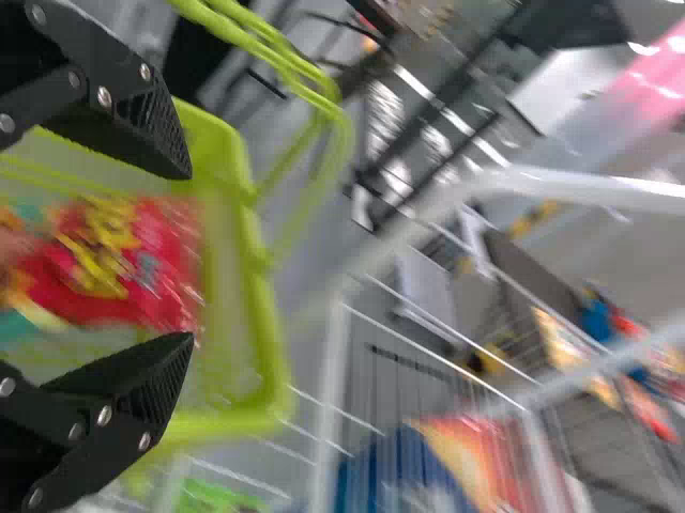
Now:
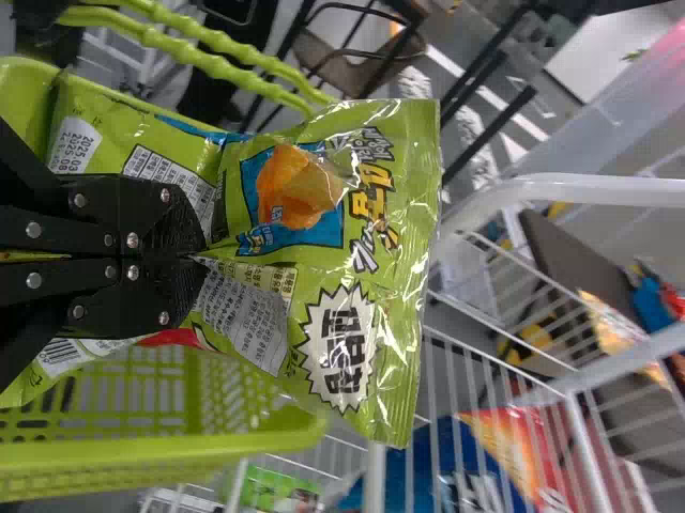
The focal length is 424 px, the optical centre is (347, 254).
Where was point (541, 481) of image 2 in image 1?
[496, 496]
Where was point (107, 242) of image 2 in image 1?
moved
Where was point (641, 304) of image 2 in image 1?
[593, 325]
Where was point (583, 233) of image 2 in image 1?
[541, 255]
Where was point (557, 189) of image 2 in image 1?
[523, 182]
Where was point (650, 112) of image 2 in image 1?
[604, 144]
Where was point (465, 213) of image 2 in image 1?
[428, 204]
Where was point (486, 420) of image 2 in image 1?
[442, 430]
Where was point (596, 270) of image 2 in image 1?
[552, 291]
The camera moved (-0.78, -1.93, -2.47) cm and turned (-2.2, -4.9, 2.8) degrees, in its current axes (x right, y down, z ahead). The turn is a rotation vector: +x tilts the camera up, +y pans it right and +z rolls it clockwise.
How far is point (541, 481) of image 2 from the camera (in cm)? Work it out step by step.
In image 1: (496, 496)
Lens distortion: small
With the camera's turn undone = (496, 496) rotated by (2.2, 4.9, -2.8) degrees = (546, 474)
Disparity in y = 474 - 481 = -7 px, too small to triangulate
Depth ≈ 37.1 cm
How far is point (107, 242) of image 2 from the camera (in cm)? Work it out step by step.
In image 1: it moved, so can't triangulate
Depth ≈ 12.4 cm
